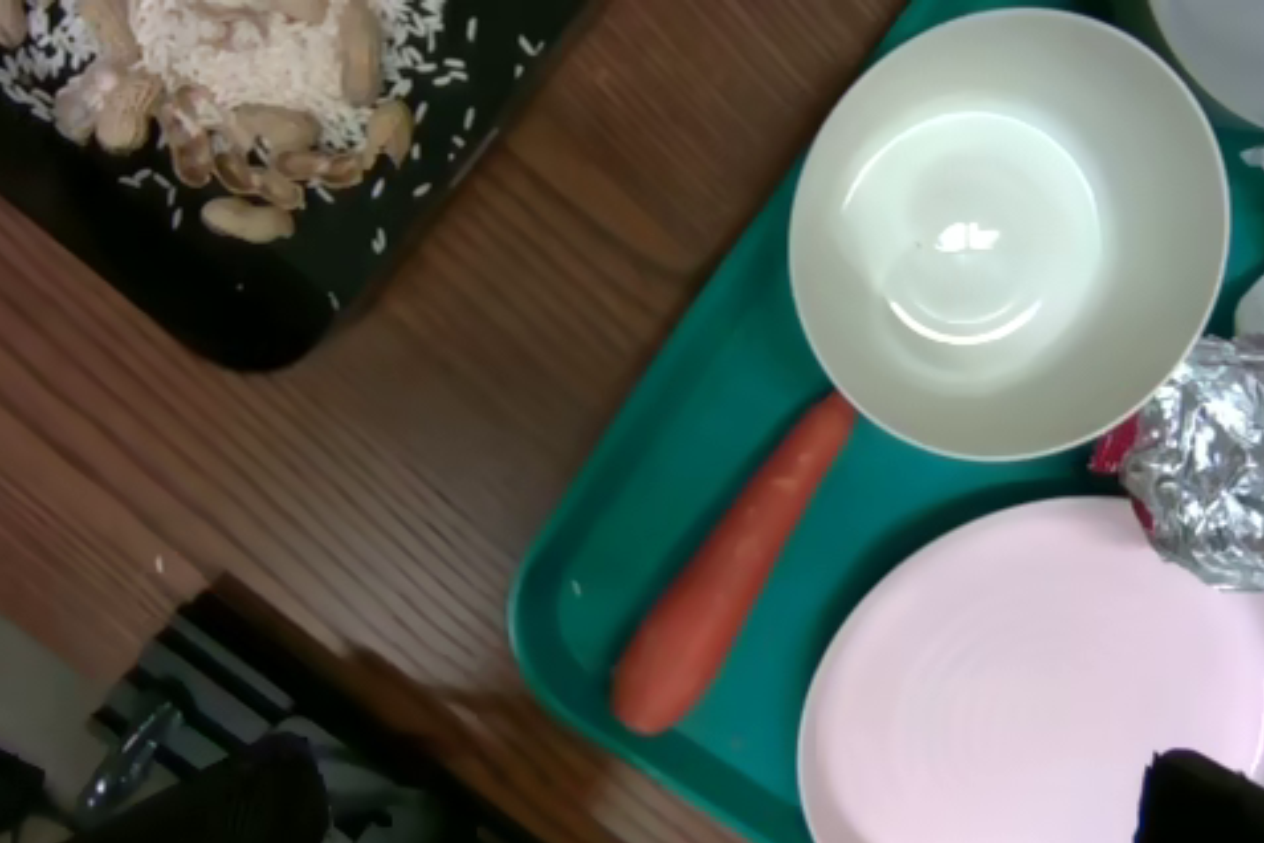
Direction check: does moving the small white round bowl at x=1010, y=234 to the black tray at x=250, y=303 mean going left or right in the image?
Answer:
left
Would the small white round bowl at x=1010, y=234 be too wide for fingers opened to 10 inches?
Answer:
no
